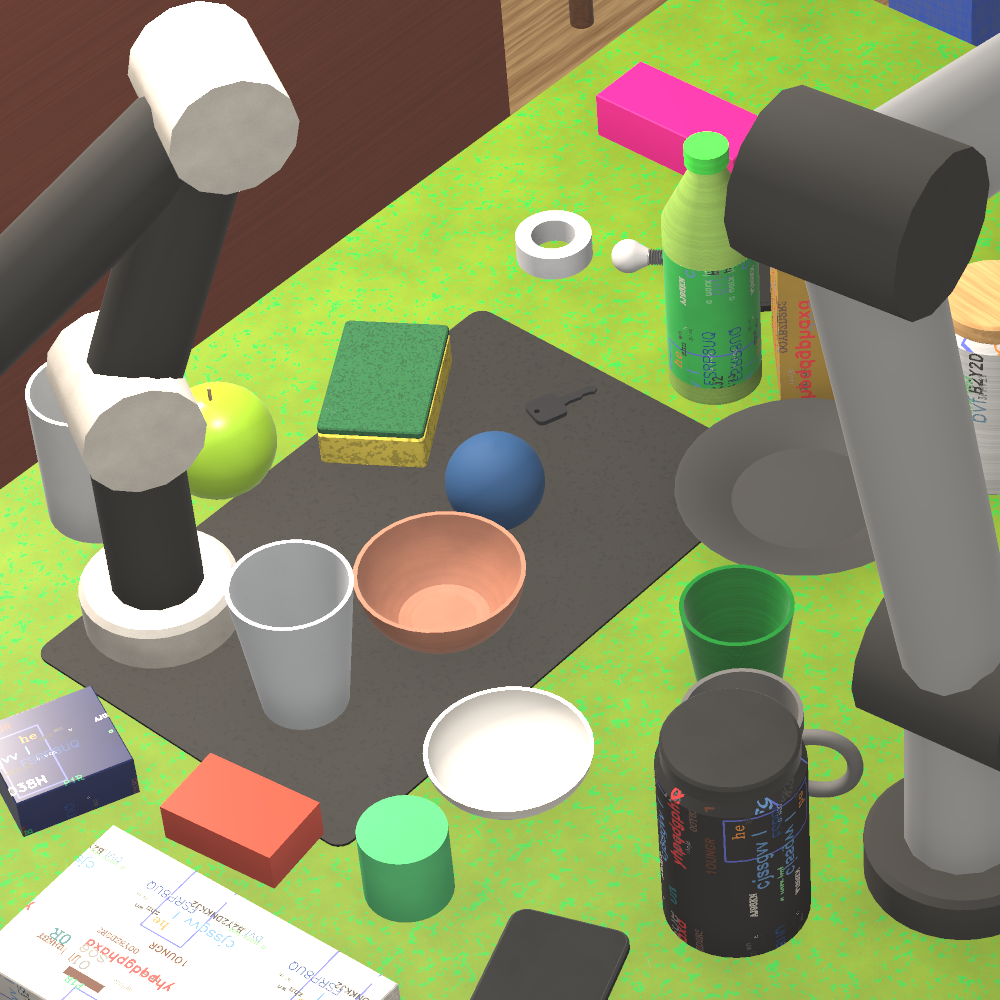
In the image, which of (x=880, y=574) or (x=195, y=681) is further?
(x=195, y=681)

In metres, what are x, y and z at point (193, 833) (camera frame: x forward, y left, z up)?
(2.419, 0.189, -0.205)

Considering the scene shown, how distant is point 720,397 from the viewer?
2697 mm

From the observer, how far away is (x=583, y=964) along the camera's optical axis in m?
2.33

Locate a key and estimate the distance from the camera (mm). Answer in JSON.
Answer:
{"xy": [554, 405], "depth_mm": 2704}

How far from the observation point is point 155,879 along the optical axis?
2.37 metres

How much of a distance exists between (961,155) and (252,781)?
75.2 cm

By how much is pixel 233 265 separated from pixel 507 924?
1.03m

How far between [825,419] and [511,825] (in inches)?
15.96

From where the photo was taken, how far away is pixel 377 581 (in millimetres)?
2562

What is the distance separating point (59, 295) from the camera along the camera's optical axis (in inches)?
92.92

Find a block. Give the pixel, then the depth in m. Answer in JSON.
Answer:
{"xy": [666, 116], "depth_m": 2.879}

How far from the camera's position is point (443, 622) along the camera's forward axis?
255.7 centimetres

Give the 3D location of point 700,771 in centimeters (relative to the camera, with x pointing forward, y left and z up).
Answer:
(225.0, -11.5, -15.5)

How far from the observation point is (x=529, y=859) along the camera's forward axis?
7.906 feet

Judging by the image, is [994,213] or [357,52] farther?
[357,52]

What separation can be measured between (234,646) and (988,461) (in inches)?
20.08

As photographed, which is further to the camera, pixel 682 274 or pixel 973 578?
pixel 682 274

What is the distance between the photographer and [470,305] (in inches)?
110.12
